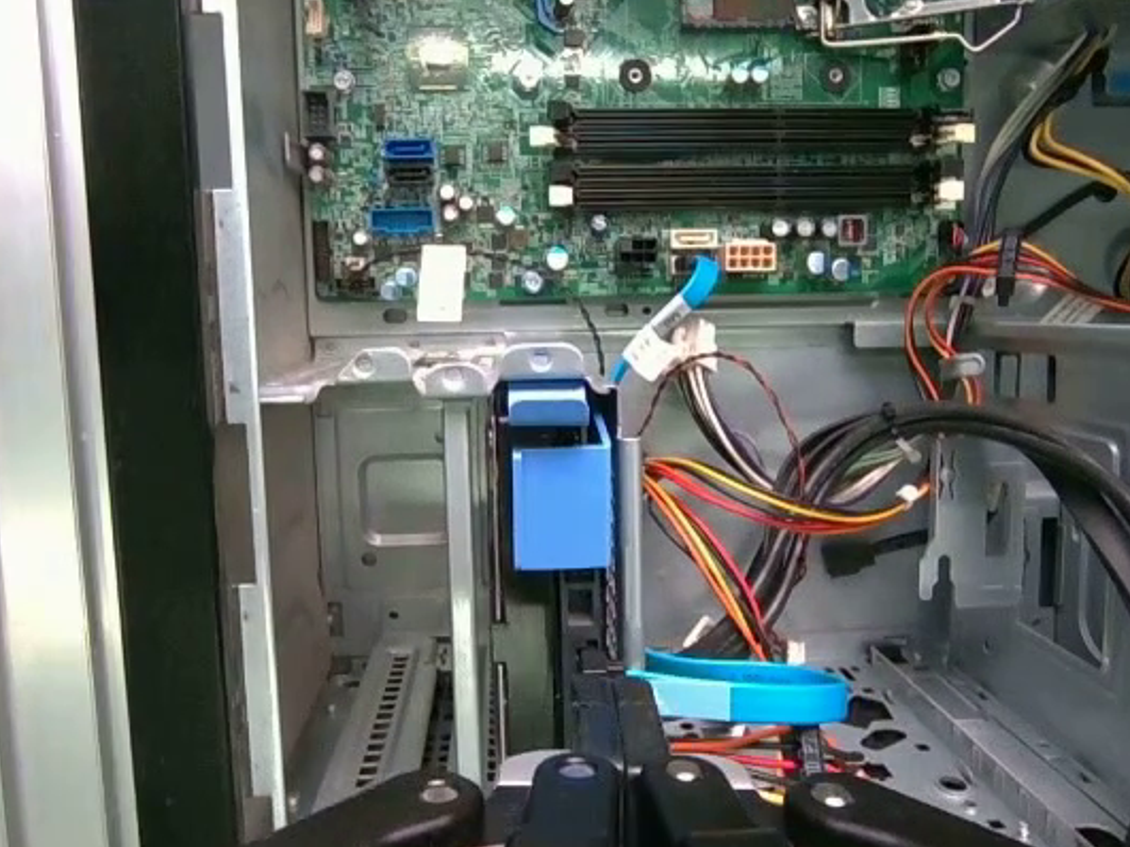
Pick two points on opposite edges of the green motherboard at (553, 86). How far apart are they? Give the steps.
Actual size ≈ 24.6 cm
Edge pixels: (301, 86), (960, 86)
Size in the image = 960 − 301 = 659 px
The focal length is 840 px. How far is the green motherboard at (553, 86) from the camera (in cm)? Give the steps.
Depth = focal length × actual size / size in the image = 840 × 24.6 / 659 = 31.4 cm
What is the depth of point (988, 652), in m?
0.318
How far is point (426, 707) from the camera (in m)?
0.276
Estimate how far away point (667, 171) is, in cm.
30.9
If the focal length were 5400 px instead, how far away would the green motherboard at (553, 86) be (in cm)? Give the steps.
Depth = focal length × actual size / size in the image = 5400 × 24.6 / 659 = 201.6 cm
